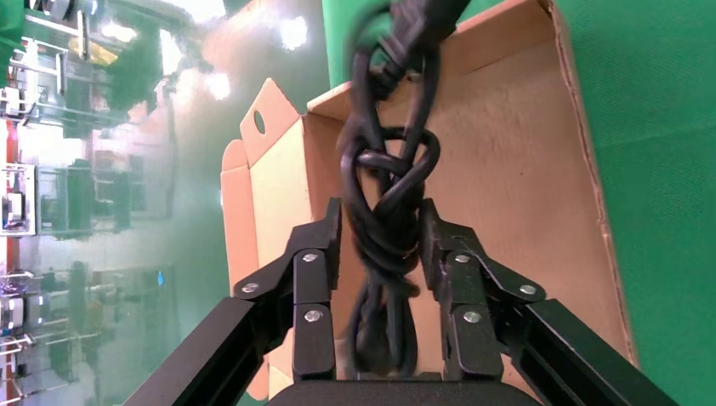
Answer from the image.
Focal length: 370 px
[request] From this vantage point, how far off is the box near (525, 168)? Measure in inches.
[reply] ~9.3 in
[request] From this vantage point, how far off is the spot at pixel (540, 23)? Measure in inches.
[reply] ~8.1 in
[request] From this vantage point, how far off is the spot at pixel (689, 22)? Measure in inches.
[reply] ~7.5 in
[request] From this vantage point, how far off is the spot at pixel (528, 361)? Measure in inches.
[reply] ~4.1 in
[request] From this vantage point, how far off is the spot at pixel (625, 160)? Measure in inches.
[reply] ~8.1 in
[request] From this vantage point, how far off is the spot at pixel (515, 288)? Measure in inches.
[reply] ~4.3 in
